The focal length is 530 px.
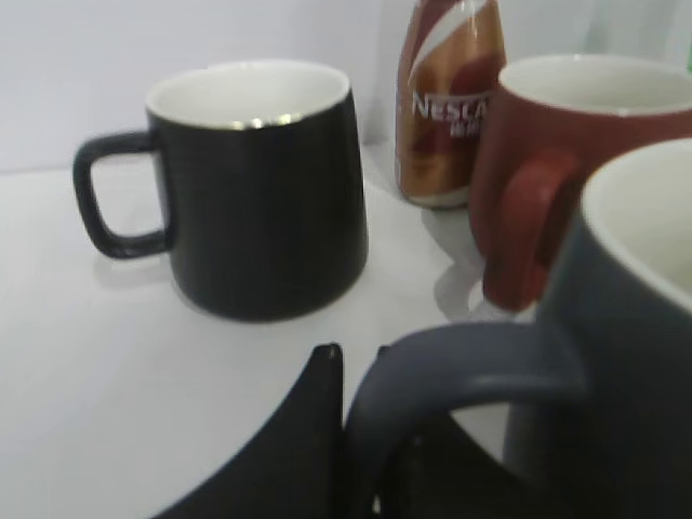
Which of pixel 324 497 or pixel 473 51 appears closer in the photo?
pixel 324 497

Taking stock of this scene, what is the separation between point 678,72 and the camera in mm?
217

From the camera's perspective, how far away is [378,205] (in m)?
0.304

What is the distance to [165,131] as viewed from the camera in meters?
0.190

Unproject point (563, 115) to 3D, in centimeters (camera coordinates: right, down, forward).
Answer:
(7.7, -4.4, 18.8)

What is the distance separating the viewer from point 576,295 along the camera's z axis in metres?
0.086

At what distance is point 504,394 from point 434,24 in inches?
8.62

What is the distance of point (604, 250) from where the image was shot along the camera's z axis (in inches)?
3.16

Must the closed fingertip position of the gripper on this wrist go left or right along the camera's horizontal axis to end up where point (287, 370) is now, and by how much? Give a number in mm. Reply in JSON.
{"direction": "left", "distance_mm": 25}

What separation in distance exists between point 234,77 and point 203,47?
4.42 inches

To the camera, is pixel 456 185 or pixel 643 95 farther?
pixel 456 185

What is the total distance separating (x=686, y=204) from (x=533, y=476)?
0.218 ft

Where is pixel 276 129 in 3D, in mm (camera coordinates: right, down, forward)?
(-24, -39, 183)

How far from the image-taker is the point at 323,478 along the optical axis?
7.0 cm

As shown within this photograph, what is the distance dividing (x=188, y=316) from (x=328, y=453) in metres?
0.162

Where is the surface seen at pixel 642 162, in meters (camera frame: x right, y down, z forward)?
(0.060, -0.016, 0.109)

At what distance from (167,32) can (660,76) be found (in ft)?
0.887

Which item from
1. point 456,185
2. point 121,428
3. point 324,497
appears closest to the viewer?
point 324,497

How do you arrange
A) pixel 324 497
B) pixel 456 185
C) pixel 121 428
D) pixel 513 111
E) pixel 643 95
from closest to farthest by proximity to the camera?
pixel 324 497 < pixel 121 428 < pixel 513 111 < pixel 643 95 < pixel 456 185

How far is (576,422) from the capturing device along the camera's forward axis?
0.279ft

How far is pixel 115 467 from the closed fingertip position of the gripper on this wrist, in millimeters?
93

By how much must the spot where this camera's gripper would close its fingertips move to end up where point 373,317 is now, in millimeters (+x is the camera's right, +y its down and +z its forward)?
(9, -4, 101)

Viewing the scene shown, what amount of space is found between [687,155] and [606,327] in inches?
2.17

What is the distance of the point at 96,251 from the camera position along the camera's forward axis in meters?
0.271

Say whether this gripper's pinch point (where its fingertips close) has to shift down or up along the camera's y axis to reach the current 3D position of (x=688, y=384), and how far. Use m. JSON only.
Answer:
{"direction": "up", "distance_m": 0.017}

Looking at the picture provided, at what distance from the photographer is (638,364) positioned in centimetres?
7.4
